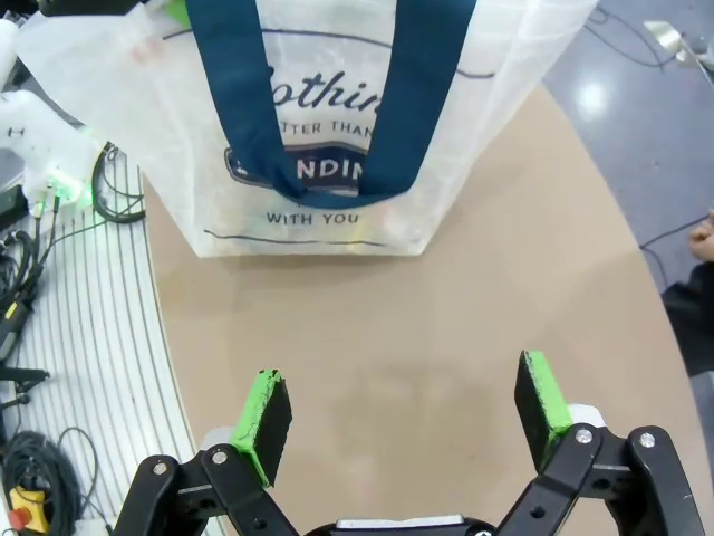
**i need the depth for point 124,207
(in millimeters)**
~580 millimeters.

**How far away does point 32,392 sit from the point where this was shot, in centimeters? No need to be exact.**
~50 centimeters.

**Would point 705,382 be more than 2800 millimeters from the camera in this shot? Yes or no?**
No.

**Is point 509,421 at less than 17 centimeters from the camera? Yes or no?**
No.

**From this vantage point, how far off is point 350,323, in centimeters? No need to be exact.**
~42 centimeters.

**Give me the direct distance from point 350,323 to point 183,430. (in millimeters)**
~282 millimeters.

